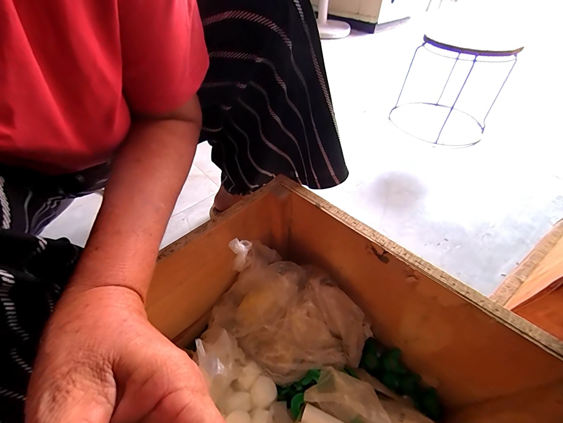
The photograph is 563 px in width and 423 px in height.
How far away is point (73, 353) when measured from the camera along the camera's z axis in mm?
111

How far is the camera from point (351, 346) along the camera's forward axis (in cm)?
36.0

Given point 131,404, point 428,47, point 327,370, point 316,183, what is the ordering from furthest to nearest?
point 428,47 > point 316,183 > point 327,370 > point 131,404

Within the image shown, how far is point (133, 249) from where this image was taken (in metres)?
0.17

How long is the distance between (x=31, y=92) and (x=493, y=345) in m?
0.42

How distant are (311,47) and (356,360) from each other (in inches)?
16.43

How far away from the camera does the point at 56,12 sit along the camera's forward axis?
0.13m

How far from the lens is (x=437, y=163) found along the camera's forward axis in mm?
1052

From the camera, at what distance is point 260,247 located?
40.6 centimetres

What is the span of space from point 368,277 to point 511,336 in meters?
0.15

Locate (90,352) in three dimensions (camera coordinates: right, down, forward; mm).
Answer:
(-84, 62, 112)

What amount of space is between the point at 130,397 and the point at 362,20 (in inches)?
99.67

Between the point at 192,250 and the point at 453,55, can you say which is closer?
the point at 192,250

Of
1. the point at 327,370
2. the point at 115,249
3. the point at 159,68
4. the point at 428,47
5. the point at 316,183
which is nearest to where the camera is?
the point at 115,249

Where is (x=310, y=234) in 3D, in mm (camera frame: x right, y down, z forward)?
(46, 36, 401)

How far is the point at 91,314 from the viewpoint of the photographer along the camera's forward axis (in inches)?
5.03

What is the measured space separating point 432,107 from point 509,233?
2.130 feet

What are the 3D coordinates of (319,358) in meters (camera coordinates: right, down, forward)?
(0.052, 0.201, 0.351)

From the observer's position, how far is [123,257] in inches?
6.39

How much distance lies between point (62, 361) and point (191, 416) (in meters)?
0.06

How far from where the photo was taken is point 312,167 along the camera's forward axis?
41.6 centimetres

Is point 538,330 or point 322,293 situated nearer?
point 538,330
